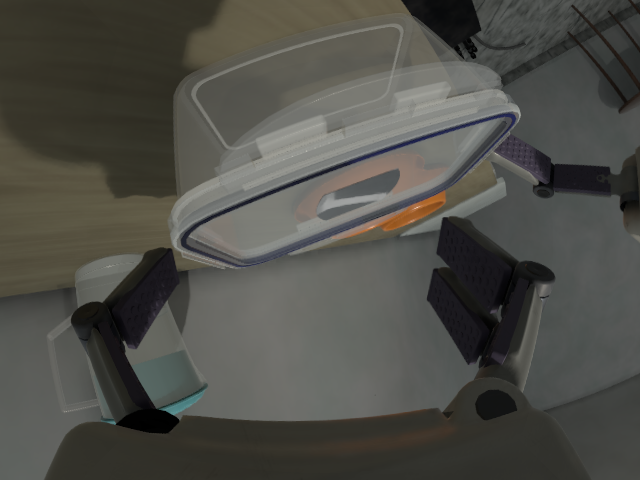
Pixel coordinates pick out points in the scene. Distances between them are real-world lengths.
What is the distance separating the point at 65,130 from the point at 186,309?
327mm

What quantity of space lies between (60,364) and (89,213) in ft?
0.698

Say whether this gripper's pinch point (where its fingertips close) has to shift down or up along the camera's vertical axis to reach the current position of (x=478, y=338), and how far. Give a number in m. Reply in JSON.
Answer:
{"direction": "down", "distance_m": 0.025}

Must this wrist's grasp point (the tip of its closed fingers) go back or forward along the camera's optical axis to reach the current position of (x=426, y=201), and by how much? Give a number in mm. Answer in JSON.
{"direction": "forward", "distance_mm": 225}

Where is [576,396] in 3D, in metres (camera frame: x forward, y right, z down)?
(1.549, 2.122, 1.295)

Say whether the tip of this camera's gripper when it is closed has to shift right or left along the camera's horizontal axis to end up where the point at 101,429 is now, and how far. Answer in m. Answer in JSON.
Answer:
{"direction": "left", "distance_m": 0.026}

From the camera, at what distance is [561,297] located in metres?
1.691

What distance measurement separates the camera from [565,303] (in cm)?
167.0

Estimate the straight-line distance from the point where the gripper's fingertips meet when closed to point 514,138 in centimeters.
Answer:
13.7

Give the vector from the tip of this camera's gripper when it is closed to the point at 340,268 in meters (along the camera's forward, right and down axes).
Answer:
(0.560, 0.054, 0.056)

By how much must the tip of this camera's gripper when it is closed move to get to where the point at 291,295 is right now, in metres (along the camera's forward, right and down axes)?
(0.408, -0.046, 0.092)

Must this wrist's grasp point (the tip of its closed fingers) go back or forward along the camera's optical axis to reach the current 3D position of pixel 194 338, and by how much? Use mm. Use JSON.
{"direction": "forward", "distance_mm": 235}

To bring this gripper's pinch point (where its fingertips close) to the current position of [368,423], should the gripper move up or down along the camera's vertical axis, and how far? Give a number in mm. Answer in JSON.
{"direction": "down", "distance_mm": 18}

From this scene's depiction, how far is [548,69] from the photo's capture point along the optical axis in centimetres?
155.8

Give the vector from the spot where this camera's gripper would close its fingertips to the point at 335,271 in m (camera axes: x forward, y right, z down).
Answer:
(0.540, 0.042, 0.061)

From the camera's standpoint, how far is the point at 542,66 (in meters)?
1.584

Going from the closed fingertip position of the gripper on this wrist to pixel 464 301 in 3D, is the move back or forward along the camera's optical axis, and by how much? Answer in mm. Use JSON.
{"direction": "back", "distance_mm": 22}

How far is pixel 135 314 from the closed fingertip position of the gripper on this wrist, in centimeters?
7.4

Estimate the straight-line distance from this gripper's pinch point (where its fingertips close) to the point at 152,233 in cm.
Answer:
17.3

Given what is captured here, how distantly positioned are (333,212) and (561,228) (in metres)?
2.352
